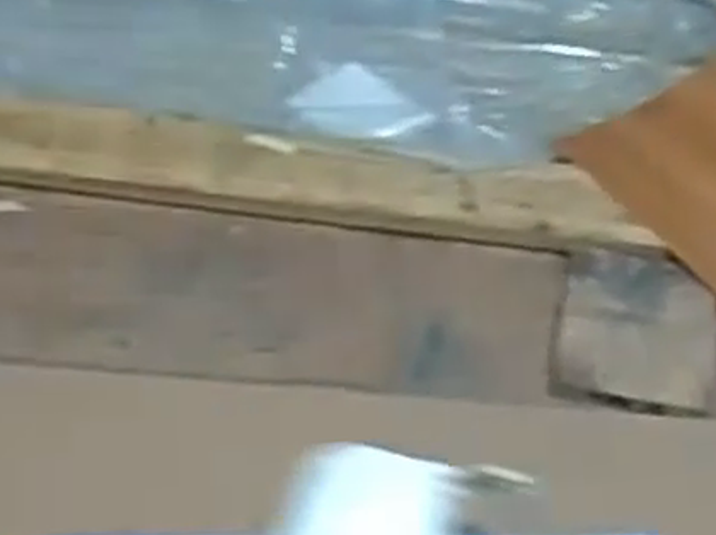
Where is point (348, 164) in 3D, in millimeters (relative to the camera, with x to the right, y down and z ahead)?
(-6, -72, 890)

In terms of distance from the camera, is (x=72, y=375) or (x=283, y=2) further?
(x=283, y=2)

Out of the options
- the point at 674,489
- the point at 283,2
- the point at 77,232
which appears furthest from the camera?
the point at 283,2

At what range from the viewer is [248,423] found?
2.376 feet

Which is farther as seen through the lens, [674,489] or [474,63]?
[474,63]

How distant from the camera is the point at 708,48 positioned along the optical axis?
100.1 cm

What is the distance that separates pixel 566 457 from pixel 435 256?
0.677 ft

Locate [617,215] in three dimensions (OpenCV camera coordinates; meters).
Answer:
(0.181, -0.036, 0.871)

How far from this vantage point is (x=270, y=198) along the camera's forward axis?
866 mm

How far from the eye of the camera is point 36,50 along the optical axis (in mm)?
1014

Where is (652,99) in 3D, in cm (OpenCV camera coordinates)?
(22.9, -13.1, 97.5)

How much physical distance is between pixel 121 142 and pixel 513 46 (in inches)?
13.01

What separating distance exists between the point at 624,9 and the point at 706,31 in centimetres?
7.3

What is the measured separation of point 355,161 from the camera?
0.891 m

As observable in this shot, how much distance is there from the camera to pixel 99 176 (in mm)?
883

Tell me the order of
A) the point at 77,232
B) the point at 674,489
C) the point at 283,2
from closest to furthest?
the point at 674,489 → the point at 77,232 → the point at 283,2

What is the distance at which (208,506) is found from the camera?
0.717m

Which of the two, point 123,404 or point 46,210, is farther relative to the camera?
point 46,210

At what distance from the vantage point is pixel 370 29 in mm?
1002

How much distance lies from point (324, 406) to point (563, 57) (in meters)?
0.432

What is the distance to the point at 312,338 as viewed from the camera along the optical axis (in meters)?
0.826

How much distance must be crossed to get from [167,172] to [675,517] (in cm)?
41.4

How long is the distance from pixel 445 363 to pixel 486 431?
0.103m
